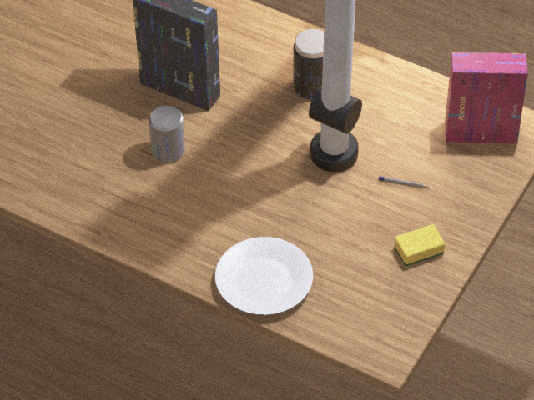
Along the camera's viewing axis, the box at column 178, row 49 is 392 cm out.
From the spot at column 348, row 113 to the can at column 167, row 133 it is 39 cm.
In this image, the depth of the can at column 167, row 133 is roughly 385 cm.
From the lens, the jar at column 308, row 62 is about 395 cm away.
